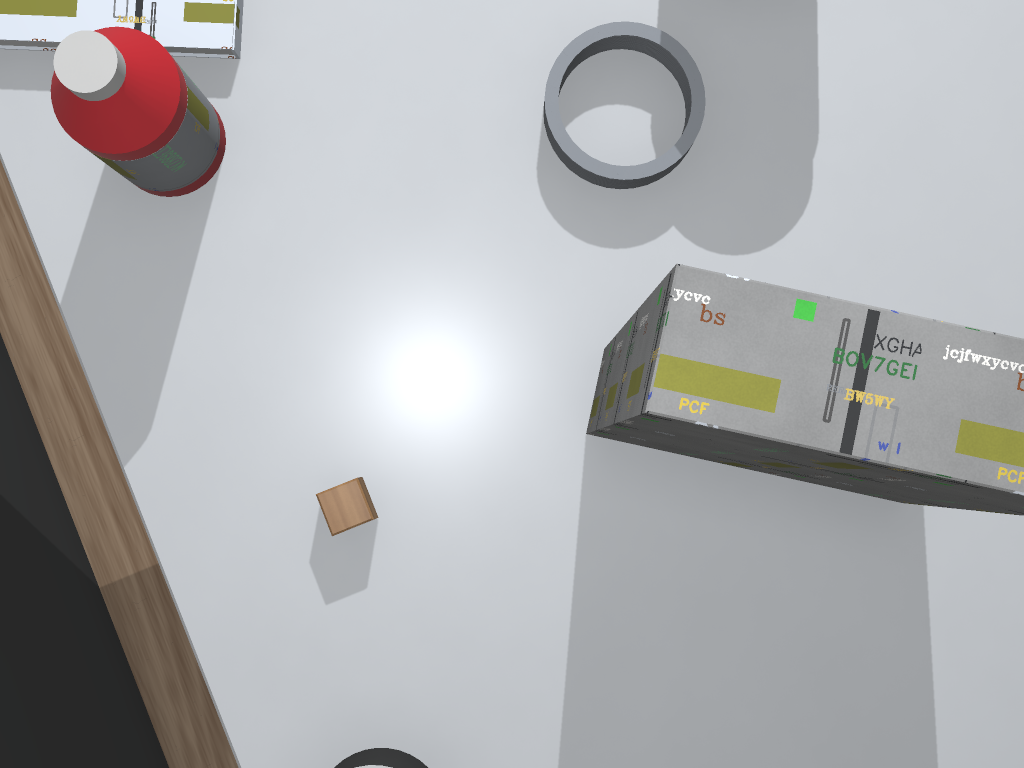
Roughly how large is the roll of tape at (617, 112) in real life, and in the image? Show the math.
Real size: about 9.5 cm
Endpoints: (585, 179), (659, 30)
Apparent size = sqrt((659 - 585)^2 + (179 - 30)^2) = 166 px
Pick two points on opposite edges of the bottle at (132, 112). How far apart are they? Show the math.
Real size: about 6.2 cm
Endpoints: (92, 153), (179, 66)
Apparent size = sqrt((179 - 92)^2 + (153 - 66)^2) = 123 px
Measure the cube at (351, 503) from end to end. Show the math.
Real size: about 2.7 cm
Endpoints: (324, 515), (369, 497)
Apparent size = sqrt((369 - 324)^2 + (515 - 497)^2) = 48 px
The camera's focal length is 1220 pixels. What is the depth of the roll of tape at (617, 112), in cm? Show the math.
Depth = focal length * real size / apparent size = 1220 * 9.5 / 166 = 69.8 cm
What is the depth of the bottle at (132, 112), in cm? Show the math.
Depth = focal length * real size / apparent size = 1220 * 6.2 / 123 = 61.5 cm
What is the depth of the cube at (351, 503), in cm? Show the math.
Depth = focal length * real size / apparent size = 1220 * 2.7 / 48 = 68.6 cm
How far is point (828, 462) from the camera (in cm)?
45.6
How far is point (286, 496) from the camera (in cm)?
70.2
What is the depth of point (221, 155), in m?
0.710
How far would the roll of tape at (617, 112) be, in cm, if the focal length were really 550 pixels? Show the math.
Depth = focal length * real size / apparent size = 550 * 9.5 / 166 = 31.5 cm
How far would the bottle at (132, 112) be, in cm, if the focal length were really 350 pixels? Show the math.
Depth = focal length * real size / apparent size = 350 * 6.2 / 123 = 17.6 cm
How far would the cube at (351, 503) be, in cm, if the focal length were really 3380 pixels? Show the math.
Depth = focal length * real size / apparent size = 3380 * 2.7 / 48 = 190.1 cm
